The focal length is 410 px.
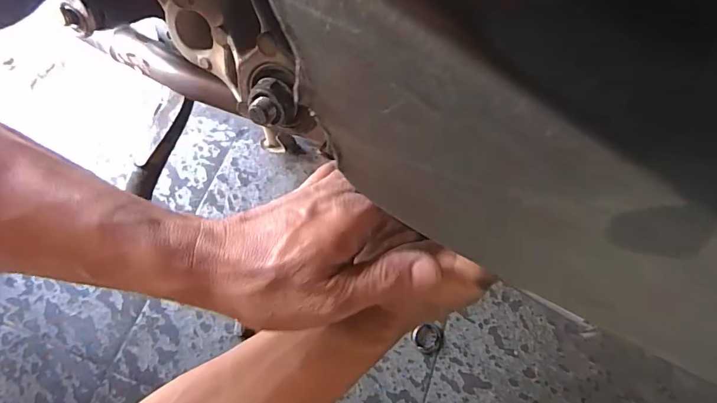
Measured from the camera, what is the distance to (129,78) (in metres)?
0.588

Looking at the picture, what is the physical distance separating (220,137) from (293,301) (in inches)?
13.94

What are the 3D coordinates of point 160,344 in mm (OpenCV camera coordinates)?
(-198, 142, 408)

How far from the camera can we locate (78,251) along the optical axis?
0.636ft

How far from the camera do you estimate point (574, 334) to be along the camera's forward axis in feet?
1.300

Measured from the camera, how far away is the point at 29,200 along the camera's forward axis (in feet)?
0.618

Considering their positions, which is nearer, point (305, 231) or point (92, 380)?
point (305, 231)

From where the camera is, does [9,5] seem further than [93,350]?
No

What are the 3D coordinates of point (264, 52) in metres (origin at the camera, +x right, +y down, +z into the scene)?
(-0.037, -0.059, 0.162)

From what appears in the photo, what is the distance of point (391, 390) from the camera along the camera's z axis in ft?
1.256

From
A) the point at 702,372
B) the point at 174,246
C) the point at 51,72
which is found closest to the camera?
the point at 174,246

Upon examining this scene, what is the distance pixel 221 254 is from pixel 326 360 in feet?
0.297

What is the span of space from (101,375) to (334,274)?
333mm

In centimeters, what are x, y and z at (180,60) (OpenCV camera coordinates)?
(-11.3, -9.0, 26.0)

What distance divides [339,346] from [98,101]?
53.9 cm

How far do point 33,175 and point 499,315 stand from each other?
0.385 metres

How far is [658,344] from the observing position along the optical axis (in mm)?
385

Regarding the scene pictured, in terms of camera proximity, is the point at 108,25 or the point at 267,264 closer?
the point at 267,264

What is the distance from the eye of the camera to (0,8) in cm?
33.3

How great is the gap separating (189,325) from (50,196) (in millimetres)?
258

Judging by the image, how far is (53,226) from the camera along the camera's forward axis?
0.618ft

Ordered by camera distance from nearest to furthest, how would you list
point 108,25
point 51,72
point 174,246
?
point 174,246 < point 108,25 < point 51,72

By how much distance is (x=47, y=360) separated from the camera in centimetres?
40.6
